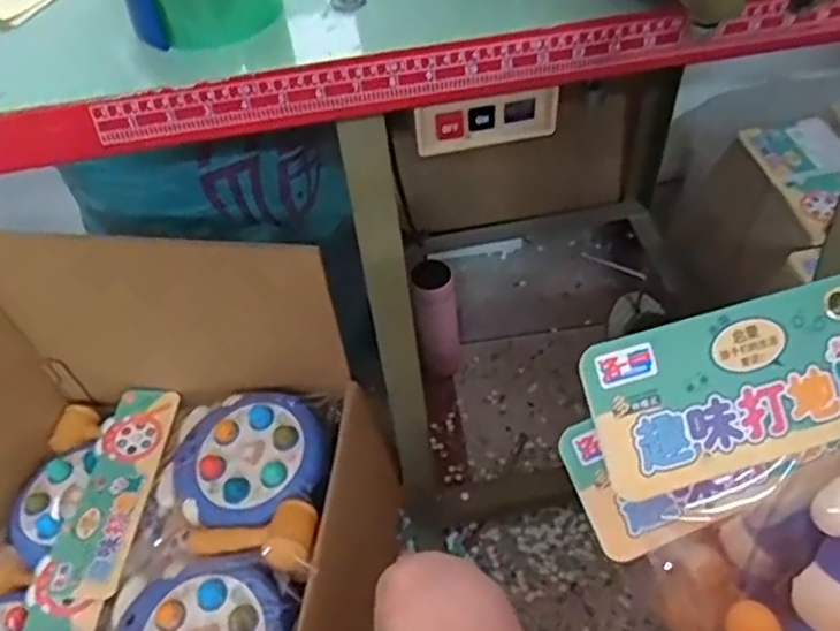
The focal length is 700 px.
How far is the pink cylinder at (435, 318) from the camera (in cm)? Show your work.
Endpoints: (428, 259), (445, 376)
True span: about 18.2 cm
Span in pixels = sqrt((445 - 428)^2 + (376 - 259)^2) = 118 px
Distance from the camera = focal length * true span / span in pixels = 700 * 18.2 / 118 = 108.0 cm
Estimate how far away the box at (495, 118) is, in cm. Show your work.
Endpoints: (415, 134), (557, 111)
True span: about 10.8 cm
Span in pixels = sqrt((557 - 415)^2 + (134 - 111)^2) = 144 px
Distance from the camera = focal length * true span / span in pixels = 700 * 10.8 / 144 = 52.5 cm
